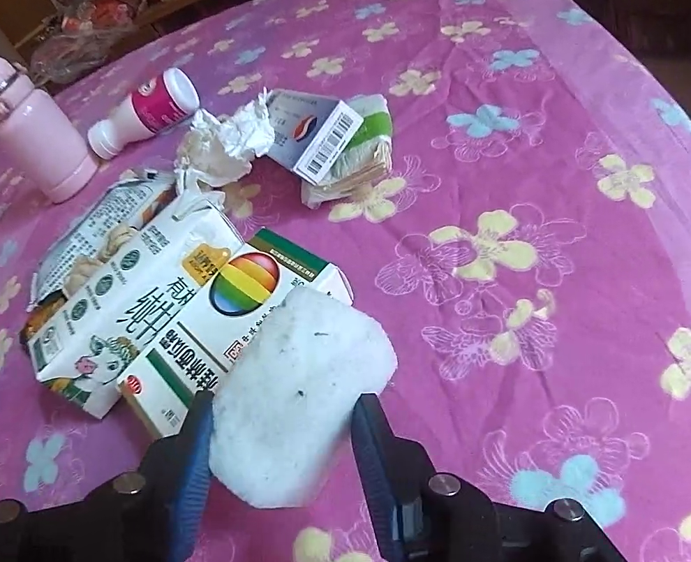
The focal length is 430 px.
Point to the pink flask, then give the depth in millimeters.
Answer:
[33, 130], 293 millimeters

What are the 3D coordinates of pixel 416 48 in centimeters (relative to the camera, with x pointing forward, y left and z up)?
(32.5, -6.6, 19.6)

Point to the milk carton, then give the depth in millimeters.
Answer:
[135,313], 176 millimeters

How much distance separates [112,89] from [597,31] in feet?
2.054

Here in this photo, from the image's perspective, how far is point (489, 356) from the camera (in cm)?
16.4

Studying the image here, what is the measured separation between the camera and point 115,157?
0.368m

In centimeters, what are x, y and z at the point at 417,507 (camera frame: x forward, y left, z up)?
(7.0, -1.4, -4.1)

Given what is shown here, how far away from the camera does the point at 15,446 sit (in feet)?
0.642

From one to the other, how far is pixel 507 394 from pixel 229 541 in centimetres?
12.2

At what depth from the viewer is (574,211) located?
191 millimetres

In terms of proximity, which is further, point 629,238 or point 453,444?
point 629,238

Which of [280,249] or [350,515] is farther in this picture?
[280,249]

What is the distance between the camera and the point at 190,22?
1.205 meters

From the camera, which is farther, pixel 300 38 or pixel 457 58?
pixel 300 38

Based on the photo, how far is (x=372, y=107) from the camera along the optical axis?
24.7 centimetres

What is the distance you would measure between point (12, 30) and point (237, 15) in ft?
5.491

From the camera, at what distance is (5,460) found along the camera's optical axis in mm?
191

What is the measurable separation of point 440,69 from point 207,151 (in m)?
0.184

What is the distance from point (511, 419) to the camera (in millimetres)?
146
